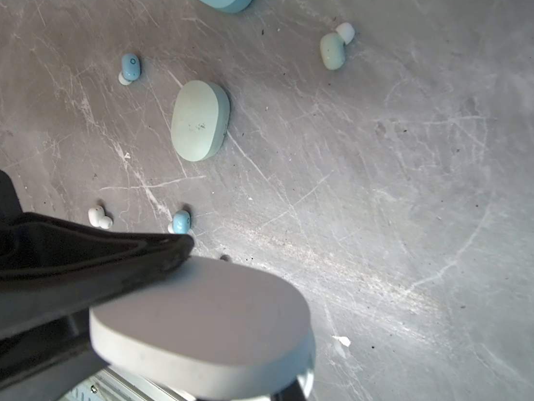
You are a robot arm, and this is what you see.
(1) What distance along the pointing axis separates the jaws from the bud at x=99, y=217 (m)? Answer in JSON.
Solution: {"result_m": 0.231}
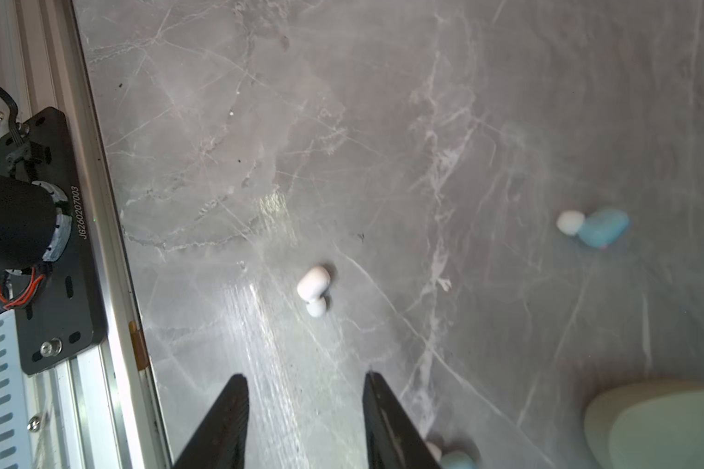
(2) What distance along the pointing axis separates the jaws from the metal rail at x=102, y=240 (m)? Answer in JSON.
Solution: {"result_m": 0.149}
